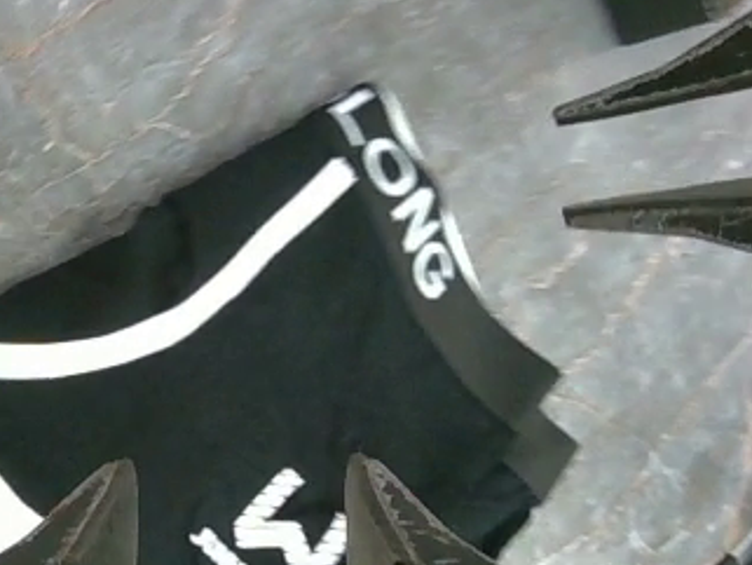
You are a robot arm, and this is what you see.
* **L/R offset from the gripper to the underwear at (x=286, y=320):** 0.5 inches right
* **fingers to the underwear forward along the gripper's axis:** 4.6 inches
